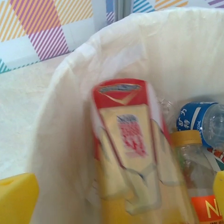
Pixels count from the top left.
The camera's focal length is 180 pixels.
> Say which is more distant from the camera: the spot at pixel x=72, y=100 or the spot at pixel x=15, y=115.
the spot at pixel x=15, y=115
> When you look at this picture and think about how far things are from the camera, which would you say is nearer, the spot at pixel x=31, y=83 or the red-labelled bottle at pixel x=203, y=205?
the red-labelled bottle at pixel x=203, y=205
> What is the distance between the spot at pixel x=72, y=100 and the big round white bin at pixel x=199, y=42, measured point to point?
roughly 13.4 cm
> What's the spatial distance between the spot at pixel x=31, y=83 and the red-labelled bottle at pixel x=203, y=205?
roughly 47.5 cm
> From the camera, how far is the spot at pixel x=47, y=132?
roughly 12.2 cm
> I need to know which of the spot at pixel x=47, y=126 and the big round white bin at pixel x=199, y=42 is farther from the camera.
the big round white bin at pixel x=199, y=42
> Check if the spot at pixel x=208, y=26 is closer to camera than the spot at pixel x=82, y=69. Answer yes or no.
no
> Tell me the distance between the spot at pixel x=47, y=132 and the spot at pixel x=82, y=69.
roughly 5.3 cm
